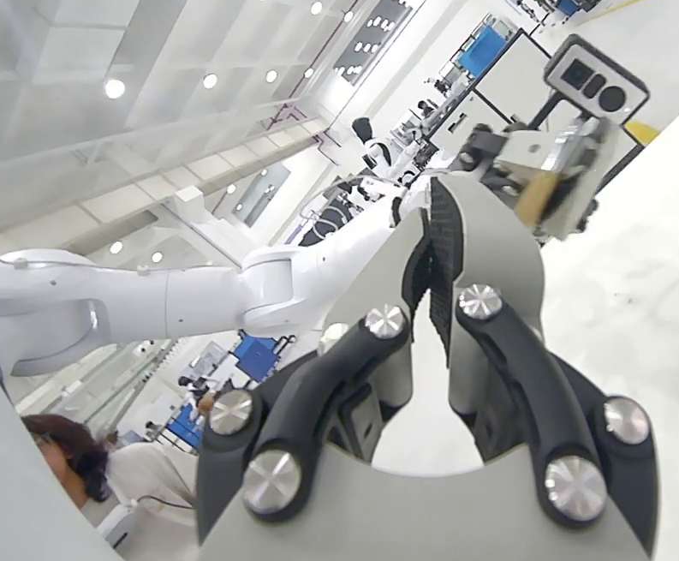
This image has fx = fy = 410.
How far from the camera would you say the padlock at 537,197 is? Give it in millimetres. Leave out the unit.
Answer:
156
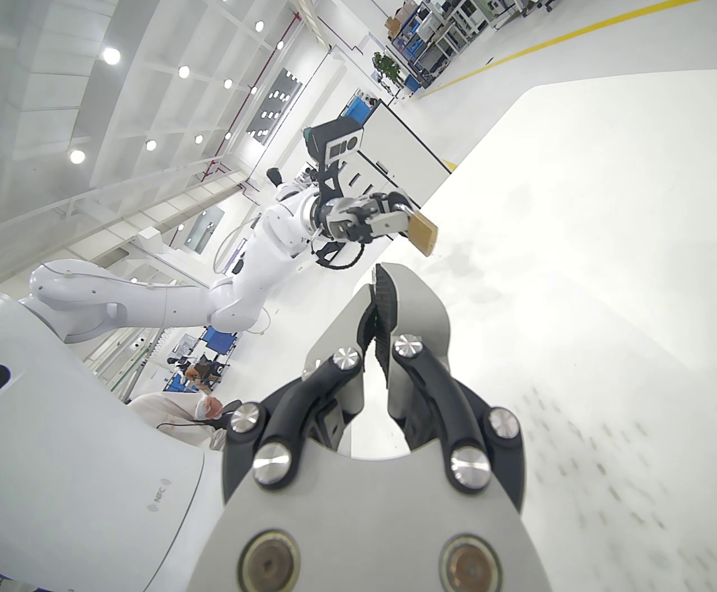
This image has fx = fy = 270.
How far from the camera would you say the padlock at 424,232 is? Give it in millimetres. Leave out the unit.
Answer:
287
